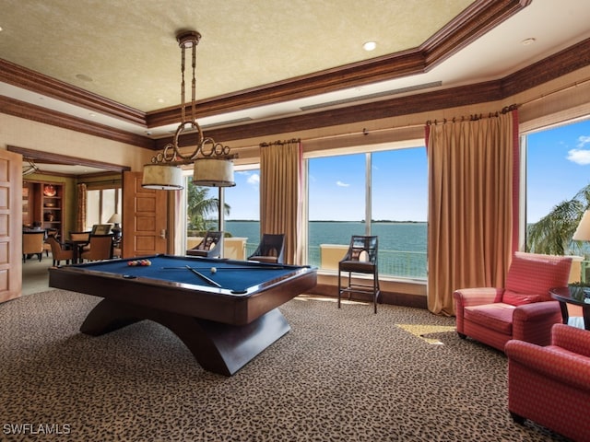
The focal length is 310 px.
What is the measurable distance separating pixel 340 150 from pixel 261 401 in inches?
150

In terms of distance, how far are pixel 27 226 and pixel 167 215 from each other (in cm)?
637

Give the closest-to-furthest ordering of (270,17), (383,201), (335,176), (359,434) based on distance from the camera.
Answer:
(359,434) < (270,17) < (383,201) < (335,176)

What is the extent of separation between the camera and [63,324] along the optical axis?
11.8ft

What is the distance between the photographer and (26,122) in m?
4.80

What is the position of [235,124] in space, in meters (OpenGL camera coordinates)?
(-1.11, 1.80, -5.78)

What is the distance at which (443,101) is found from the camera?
13.8 ft

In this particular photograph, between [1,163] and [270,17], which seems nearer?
[270,17]

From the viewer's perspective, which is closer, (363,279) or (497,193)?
(497,193)

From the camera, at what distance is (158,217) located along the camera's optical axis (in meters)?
6.47

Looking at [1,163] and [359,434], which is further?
[1,163]

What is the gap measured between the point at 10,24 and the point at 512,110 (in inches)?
215

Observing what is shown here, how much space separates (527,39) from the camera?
3.01 meters

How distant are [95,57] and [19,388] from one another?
3.51 m

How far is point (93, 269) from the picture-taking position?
3.25 m

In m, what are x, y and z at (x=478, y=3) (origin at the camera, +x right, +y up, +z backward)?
(1.62, 1.92, -2.73)

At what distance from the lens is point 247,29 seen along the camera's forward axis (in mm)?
3154

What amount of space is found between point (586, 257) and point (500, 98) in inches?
91.1

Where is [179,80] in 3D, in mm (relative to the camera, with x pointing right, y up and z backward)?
(-1615, 1962, -4316)

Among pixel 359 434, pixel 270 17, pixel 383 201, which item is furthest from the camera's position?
pixel 383 201

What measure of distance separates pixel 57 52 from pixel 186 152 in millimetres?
2932

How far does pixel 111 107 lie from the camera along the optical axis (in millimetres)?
5180

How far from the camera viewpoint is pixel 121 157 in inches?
244
